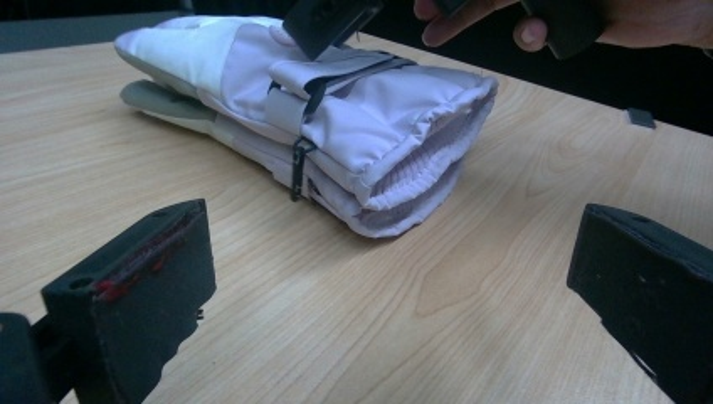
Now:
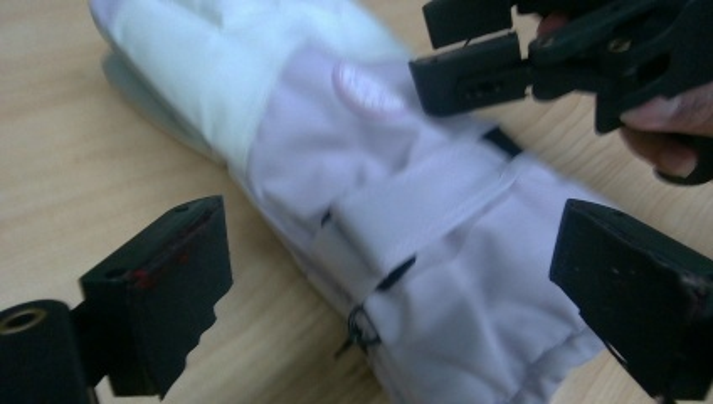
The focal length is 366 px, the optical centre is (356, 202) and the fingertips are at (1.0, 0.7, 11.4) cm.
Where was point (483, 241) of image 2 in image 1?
[376, 84]
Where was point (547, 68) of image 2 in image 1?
out of view
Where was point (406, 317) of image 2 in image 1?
[328, 124]
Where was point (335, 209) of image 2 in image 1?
[274, 70]
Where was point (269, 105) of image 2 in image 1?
[231, 49]
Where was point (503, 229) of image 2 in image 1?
[388, 77]
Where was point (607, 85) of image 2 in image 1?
out of view
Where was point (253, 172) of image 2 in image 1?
[225, 89]
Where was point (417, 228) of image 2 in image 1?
[325, 67]
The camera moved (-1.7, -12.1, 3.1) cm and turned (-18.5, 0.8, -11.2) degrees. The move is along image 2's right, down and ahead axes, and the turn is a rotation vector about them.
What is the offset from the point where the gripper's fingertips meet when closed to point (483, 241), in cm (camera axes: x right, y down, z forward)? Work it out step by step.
Match in image 1: (376, 84)
Lens distortion: small
With the camera's turn undone = (376, 84) rotated by (18.5, -0.8, 11.2) degrees = (413, -59)
Parallax in y = -59 - 241 = -300 px
Pixels from centre = -59 - 202 = -261 px
Depth = (focal length * move down - pixels from centre * move ahead) / parallax = (366 * (-12.1) - (-261) * 3.1) / (-300) = (-4428.6 - (-809.1)) / (-300) = -3619.5 / (-300) = 12.1 cm
Right of the camera = (x - centre x) * depth / focal length = (483 - 356) * 12.1 / 366 = 4.2 cm
Down from the camera = (y - centre y) * depth / focal length = (241 - 202) * 12.1 / 366 = 1.3 cm
Offset = (right, down, depth) - fingertips = (4.2, 1.3, 12.1) - (1.0, 0.7, 11.4) = (3.2, 0.6, 0.7) cm
If I closed now, would that point be between the fingertips? maybe
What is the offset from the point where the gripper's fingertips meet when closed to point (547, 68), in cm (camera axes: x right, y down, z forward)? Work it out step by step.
Match in image 1: out of view, so can't triangulate
Depth ~ 12.1 cm
Right of the camera = (x - centre x) * depth / focal length = (547 - 356) * 12.1 / 366 = 6.3 cm
Down from the camera = (y - centre y) * depth / focal length = (68 - 202) * 12.1 / 366 = -4.4 cm
Offset = (right, down, depth) - fingertips = (6.3, -4.4, 12.1) - (1.0, 0.7, 11.4) = (5.3, -5.1, 0.7) cm
If I closed now, would that point be between the fingertips? no
